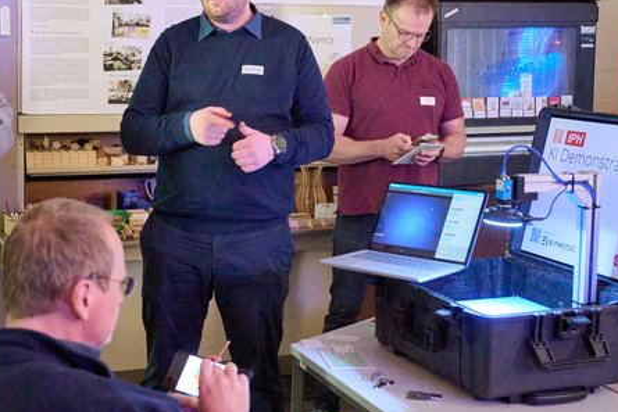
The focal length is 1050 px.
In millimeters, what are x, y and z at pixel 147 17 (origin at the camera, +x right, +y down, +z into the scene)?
(-639, -752, 4107)

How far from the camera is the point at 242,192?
9.86 feet

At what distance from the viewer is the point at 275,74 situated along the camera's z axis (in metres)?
3.07

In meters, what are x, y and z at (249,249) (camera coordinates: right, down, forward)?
(-0.17, 0.12, 3.04)

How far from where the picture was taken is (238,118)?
3044mm

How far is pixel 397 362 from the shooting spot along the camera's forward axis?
2.52 metres

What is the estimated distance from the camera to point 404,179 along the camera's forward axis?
3804mm

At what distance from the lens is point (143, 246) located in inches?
124

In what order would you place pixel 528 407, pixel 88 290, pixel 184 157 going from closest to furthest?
1. pixel 88 290
2. pixel 528 407
3. pixel 184 157

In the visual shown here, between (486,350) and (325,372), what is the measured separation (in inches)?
17.0

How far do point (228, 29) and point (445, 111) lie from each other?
1216mm

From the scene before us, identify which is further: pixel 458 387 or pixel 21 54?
pixel 21 54

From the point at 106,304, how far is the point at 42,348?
0.13 metres

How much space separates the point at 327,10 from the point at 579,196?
220 centimetres

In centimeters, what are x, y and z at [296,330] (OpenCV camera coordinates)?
(-6, 54, 456)

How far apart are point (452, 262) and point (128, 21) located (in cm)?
207

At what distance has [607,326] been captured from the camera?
2.34 m

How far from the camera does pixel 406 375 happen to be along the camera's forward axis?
95.6 inches

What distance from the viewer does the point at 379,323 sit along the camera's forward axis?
8.55 feet

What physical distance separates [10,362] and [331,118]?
1.85m

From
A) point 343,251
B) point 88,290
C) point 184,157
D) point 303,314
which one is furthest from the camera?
point 303,314

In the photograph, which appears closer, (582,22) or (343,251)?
(343,251)

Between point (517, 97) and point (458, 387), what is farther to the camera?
point (517, 97)
